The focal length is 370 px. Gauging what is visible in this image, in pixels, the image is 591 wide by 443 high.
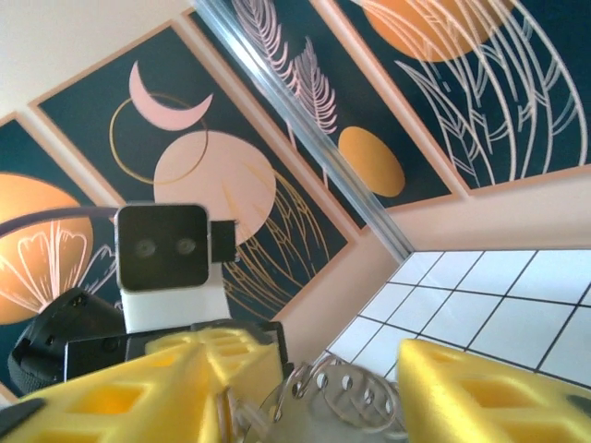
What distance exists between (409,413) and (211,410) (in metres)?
0.049

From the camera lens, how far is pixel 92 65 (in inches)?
27.61

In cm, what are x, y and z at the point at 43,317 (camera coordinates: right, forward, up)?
(-14.8, 21.3, -5.4)

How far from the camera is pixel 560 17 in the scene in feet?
1.192

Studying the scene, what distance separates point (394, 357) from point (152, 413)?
1.903ft

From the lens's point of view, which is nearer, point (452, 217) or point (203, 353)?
point (203, 353)

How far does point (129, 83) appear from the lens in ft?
2.370

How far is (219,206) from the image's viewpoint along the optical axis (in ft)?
2.509

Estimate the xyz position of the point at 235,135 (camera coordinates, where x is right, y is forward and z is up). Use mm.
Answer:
(-128, 789, 195)

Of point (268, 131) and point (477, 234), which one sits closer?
point (477, 234)

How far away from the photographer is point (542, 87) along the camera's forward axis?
419mm

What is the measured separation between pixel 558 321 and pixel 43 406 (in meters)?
0.517

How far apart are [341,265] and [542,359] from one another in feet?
1.561

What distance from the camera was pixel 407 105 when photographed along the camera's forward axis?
589 millimetres

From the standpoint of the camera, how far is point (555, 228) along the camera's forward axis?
0.533 m

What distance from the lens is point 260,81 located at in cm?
80.2

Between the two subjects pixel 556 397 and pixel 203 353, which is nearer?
pixel 556 397

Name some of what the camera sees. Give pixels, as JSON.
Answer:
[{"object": "keyring", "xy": [355, 392]}]
